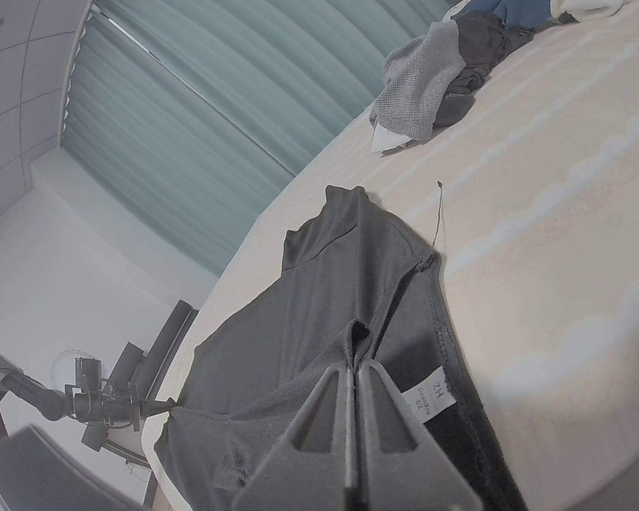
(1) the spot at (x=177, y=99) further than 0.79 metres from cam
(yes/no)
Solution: Yes
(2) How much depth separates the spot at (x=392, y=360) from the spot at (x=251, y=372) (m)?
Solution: Roughly 0.120 metres
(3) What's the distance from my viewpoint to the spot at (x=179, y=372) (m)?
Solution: Roughly 0.638 metres
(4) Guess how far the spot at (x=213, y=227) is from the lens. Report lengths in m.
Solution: Roughly 2.164 metres
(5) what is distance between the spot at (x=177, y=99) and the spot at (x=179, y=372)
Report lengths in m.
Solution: Roughly 1.776 metres
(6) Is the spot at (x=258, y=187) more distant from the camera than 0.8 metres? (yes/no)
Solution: Yes
